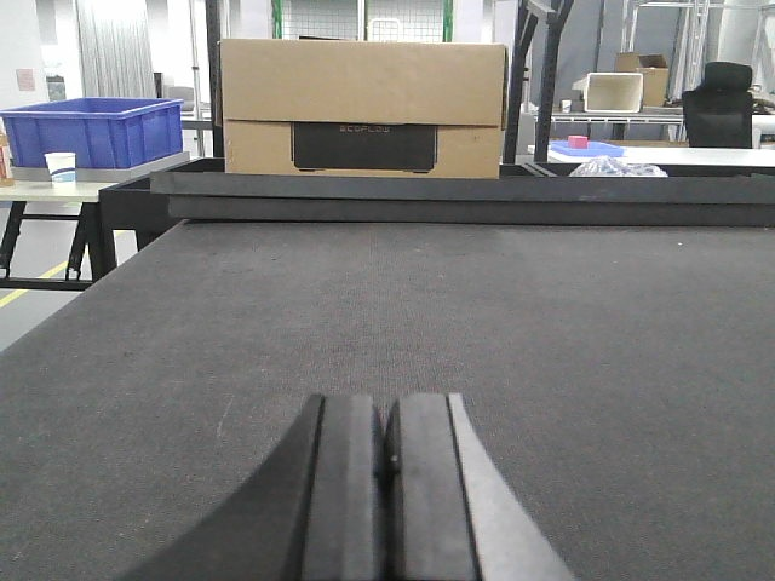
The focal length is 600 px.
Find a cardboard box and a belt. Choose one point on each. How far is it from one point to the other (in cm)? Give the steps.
Cardboard box: at (365, 109), depth ≈ 95.9 cm
Belt: at (388, 304), depth ≈ 64.2 cm
Difference in the image plane ≈ 29.0 cm
Depth difference = 95.9 - 64.2 = 31.7 cm
Distance = √(difference in the image plane² + depth difference²) = √(29.0² + 31.7²) = 43.0 cm
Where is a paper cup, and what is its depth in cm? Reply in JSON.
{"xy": [61, 165], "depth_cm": 142.8}
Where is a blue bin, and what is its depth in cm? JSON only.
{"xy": [91, 132], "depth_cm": 149.1}
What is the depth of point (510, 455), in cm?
38.8
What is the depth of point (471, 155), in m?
0.98
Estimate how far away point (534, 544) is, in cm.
7.9
